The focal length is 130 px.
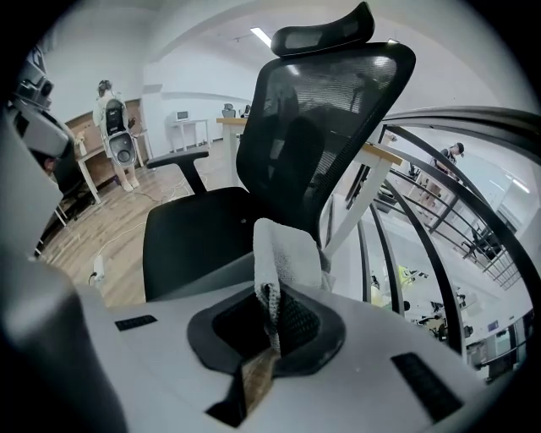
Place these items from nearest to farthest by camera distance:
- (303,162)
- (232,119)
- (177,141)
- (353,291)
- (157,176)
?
(303,162)
(232,119)
(353,291)
(157,176)
(177,141)

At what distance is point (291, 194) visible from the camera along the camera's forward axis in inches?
13.54

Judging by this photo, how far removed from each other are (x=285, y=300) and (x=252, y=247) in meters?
0.293

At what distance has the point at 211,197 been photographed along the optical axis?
51.3 centimetres

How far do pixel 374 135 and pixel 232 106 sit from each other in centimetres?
446.7

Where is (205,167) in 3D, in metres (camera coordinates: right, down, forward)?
(-1.097, -0.849, 1.909)

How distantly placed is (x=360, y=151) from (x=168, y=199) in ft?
5.580

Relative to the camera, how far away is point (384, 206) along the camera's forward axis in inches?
47.15

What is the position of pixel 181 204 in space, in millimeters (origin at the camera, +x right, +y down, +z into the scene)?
(-366, -59, 453)

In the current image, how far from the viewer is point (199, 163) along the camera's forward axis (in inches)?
80.55

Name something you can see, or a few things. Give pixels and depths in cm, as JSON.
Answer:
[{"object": "chair seat", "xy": [194, 238], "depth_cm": 36.0}, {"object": "armrest", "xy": [177, 158], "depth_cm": 39.0}]

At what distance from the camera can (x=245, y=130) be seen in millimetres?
444

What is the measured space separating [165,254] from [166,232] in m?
0.089

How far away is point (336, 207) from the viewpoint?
1.258 meters

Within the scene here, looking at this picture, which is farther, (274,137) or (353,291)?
(353,291)

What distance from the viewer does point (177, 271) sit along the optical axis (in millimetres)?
276

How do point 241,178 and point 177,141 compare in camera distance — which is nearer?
point 241,178

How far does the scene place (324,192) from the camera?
26.6cm
